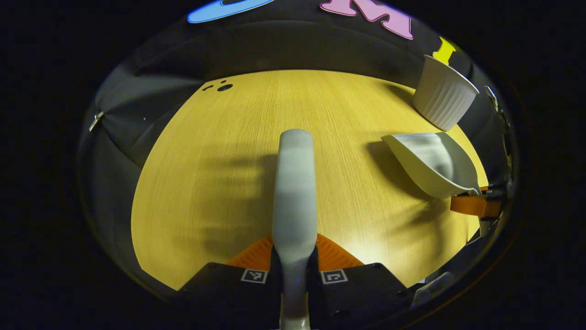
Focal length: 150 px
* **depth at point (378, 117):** 12 inches.
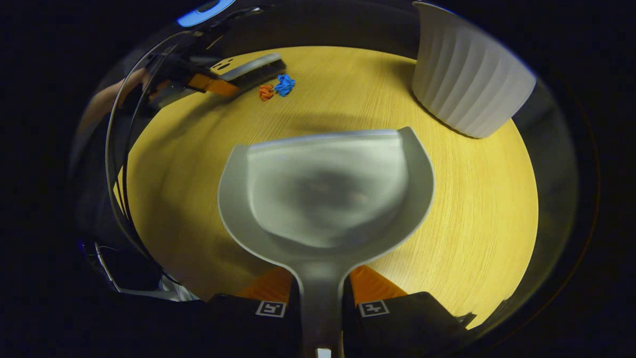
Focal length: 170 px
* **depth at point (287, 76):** 10 inches.
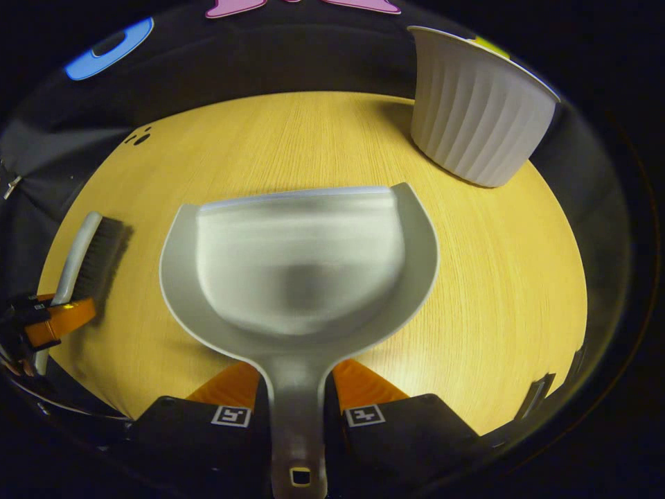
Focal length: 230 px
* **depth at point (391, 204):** 7 inches.
